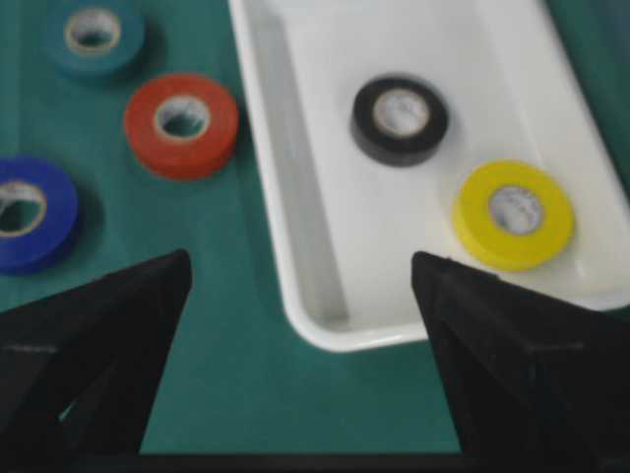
Query: Is the spot at pixel 213,65 more distant from the camera than 80 cm?
Result: No.
Query: depth from camera for the spot at pixel 617,284
Use cm.
Result: 39.0 cm.
Query: Measured from the camera, is the spot at pixel 508,135 farther than the spot at pixel 170,406?
Result: Yes.
Query: Estimate the real-world distance between the spot at pixel 590,401 and the spot at pixel 529,47. Use cm.
Result: 43.3 cm.
